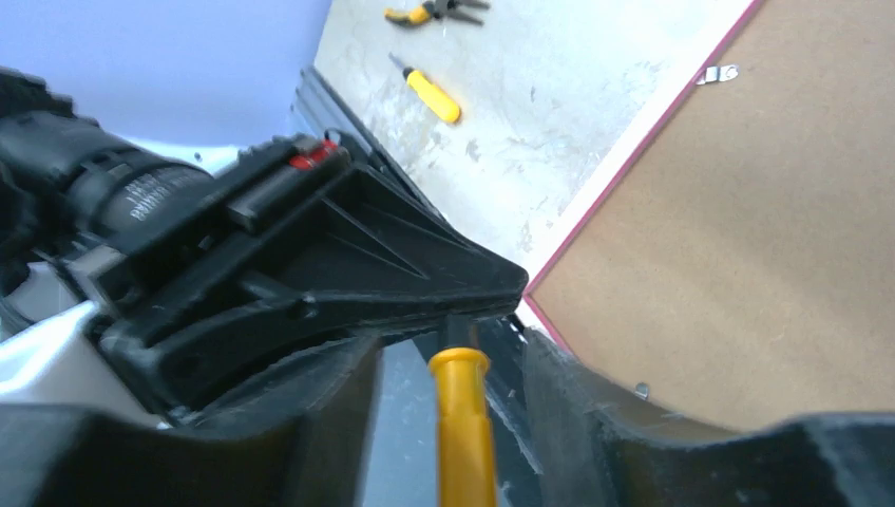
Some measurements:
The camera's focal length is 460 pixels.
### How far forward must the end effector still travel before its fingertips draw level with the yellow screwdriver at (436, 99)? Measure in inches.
About 12.9 inches

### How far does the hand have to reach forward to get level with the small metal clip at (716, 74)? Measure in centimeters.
About 16.5 centimeters

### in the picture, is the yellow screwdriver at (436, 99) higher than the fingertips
Yes

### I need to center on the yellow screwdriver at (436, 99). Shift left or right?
Left

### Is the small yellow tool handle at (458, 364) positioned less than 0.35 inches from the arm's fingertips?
No

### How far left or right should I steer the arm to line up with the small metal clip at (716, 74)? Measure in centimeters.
Right: 14.7 centimeters

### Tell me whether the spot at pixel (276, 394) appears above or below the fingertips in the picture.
Below

